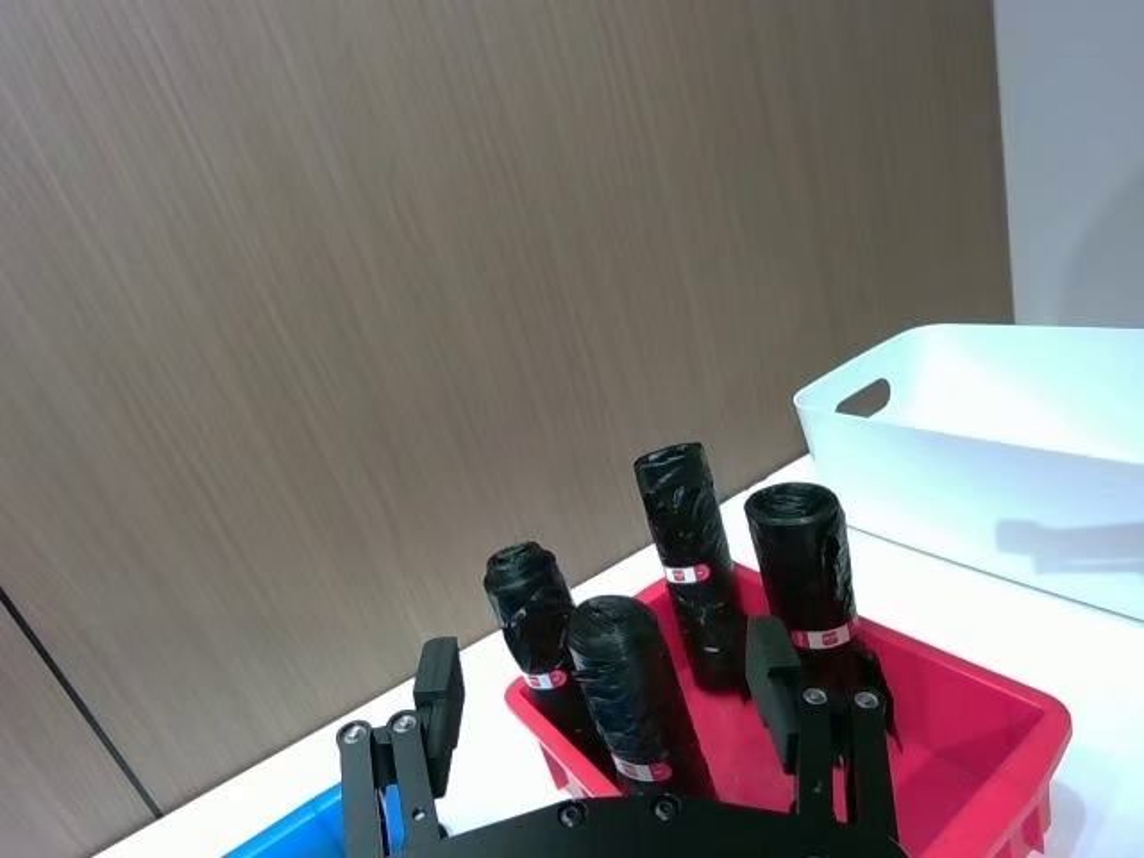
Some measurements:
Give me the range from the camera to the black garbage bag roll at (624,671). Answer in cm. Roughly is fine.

29

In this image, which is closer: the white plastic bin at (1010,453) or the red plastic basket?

red plastic basket

